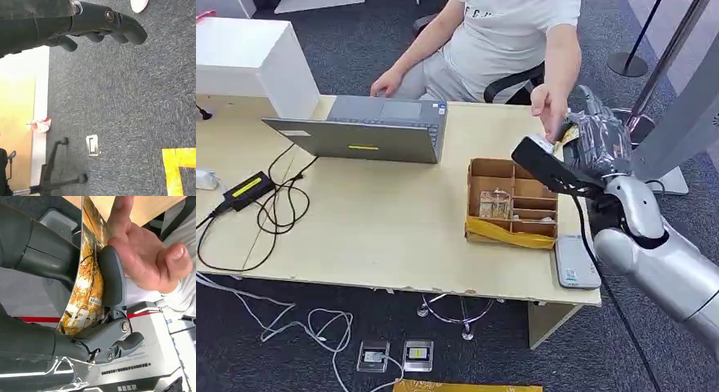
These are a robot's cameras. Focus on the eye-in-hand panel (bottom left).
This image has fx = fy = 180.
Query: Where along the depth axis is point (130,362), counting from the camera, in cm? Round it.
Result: 503 cm
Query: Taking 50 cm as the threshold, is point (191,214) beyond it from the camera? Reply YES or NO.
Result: YES
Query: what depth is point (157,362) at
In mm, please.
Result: 4592 mm
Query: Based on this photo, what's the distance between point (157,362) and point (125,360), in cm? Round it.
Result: 96 cm
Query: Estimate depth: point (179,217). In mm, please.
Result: 681 mm
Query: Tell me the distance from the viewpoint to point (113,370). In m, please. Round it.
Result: 5.18 m
